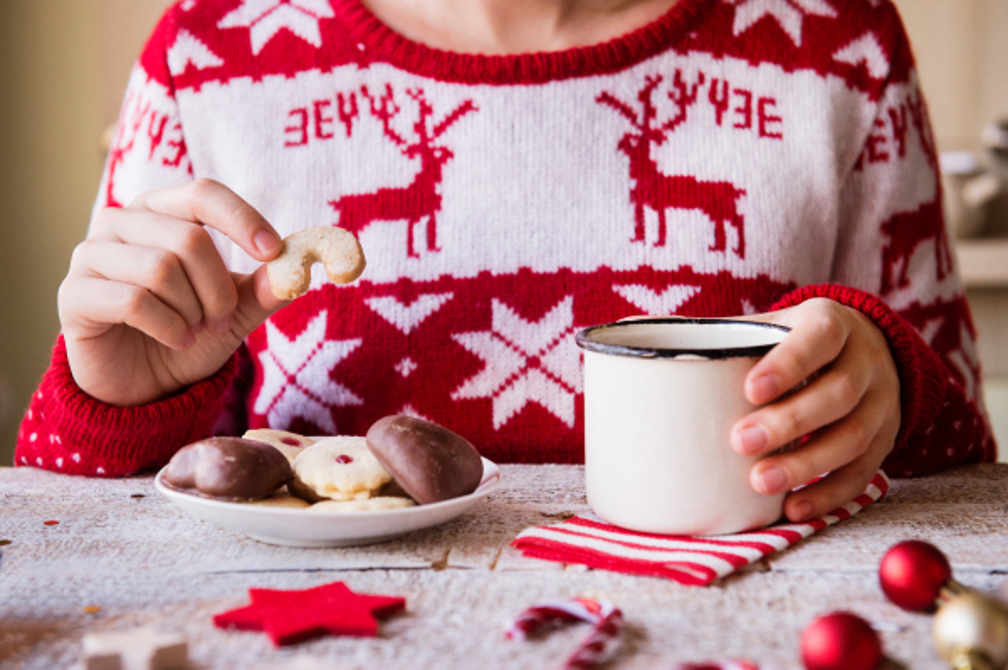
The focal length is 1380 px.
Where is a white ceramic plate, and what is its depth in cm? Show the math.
Location: (326, 523)
Edges: (168, 499), (498, 482)
Span in the image = sqrt((498 - 168)**2 + (499 - 482)**2) = 330 px
Physical span ~ 12.9 cm
Distance from the camera = focal length * physical span / span in the image = 1380 * 12.9 / 330 = 53.9 cm
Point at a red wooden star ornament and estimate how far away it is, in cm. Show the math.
Location: (309, 613)
Edges: (214, 618), (404, 608)
Span in the image = sqrt((404 - 214)**2 + (618 - 608)**2) = 190 px
Physical span ~ 6.7 cm
Distance from the camera = focal length * physical span / span in the image = 1380 * 6.7 / 190 = 48.7 cm
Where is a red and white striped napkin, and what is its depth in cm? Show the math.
Location: (676, 548)
Edges: (511, 544), (887, 491)
Span in the image = sqrt((887 - 511)**2 + (544 - 491)**2) = 380 px
Physical span ~ 15.0 cm
Distance from the camera = focal length * physical span / span in the image = 1380 * 15.0 / 380 = 54.5 cm
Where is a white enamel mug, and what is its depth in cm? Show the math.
Location: (672, 425)
Edges: (664, 319), (681, 534)
Span in the image = sqrt((681 - 664)**2 + (534 - 319)**2) = 216 px
Physical span ~ 8.6 cm
Distance from the camera = focal length * physical span / span in the image = 1380 * 8.6 / 216 = 54.9 cm
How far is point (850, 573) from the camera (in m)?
0.53
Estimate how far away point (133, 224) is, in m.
0.64
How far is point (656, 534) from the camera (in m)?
0.56
